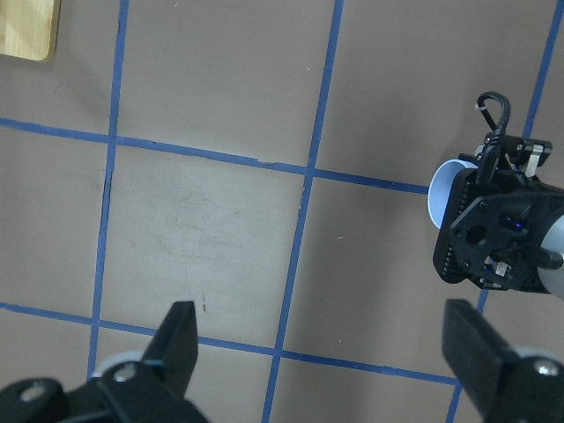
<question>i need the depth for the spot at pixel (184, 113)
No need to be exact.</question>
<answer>48 cm</answer>
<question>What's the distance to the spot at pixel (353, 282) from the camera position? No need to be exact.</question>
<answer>51 cm</answer>
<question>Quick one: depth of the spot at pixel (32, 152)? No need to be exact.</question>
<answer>49 cm</answer>
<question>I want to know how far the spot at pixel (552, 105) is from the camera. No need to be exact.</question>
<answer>47 cm</answer>
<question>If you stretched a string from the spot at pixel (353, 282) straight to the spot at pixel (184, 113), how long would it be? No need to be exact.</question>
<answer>29 cm</answer>
